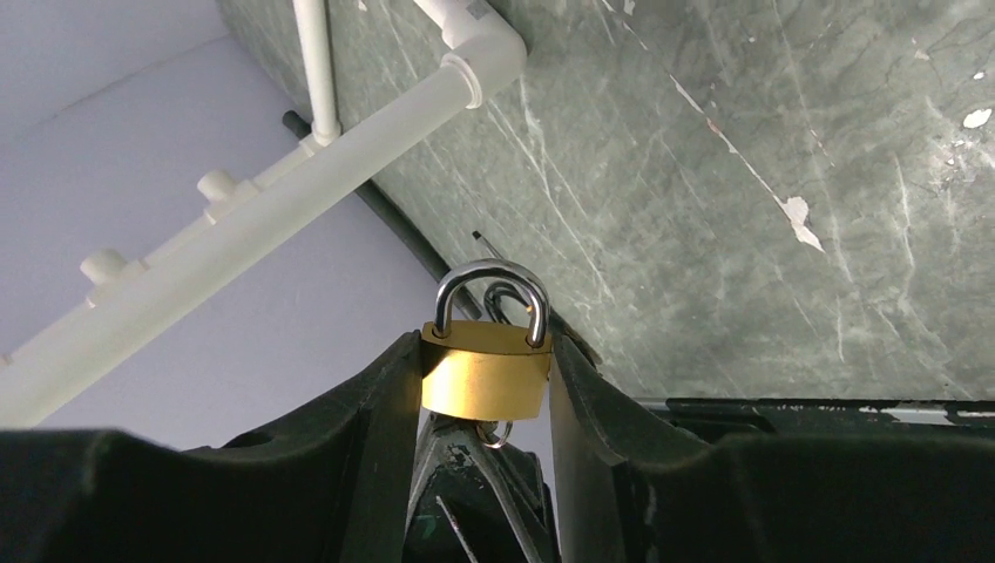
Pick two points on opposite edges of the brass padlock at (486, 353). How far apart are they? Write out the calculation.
Physical size ≈ 4.8 cm
Opposite edges: (486, 259), (486, 420)
Size in pixels = 420 − 259 = 161 px
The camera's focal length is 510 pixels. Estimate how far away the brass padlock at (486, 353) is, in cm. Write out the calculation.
Depth = focal length × physical size / size in pixels = 510 × 4.8 / 161 = 15.2 cm
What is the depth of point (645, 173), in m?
0.303
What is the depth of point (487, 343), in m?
0.146
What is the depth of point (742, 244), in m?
0.286
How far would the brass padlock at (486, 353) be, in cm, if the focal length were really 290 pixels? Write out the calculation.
Depth = focal length × physical size / size in pixels = 290 × 4.8 / 161 = 8.6 cm
